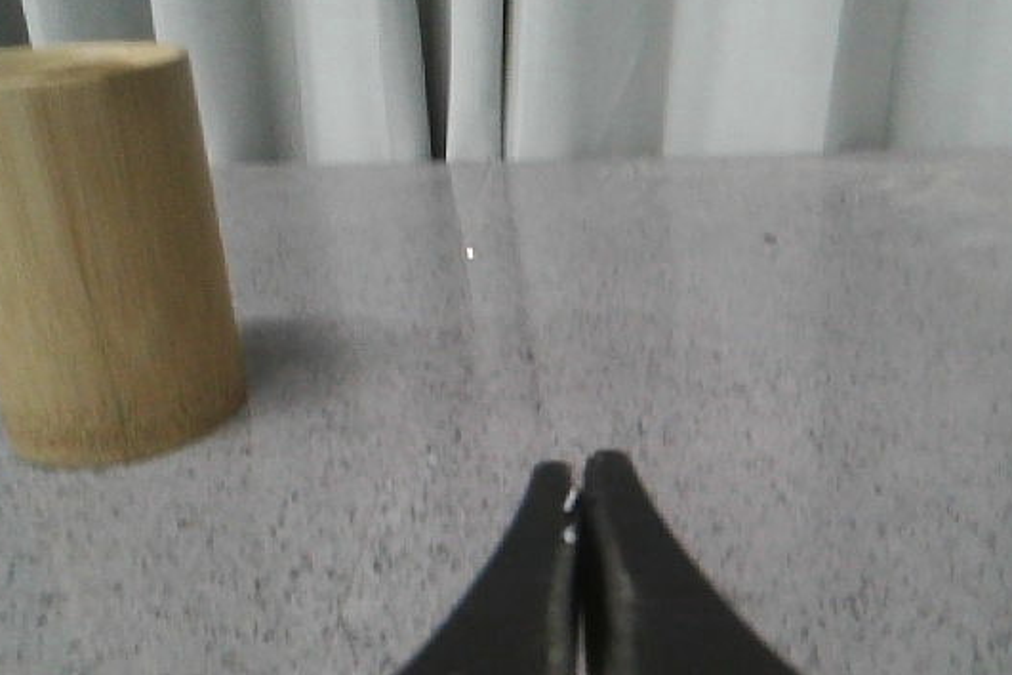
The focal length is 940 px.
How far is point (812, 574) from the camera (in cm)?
25.5
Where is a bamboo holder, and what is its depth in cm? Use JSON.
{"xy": [103, 254], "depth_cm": 28.4}
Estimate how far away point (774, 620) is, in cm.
23.9
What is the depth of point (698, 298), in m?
0.435
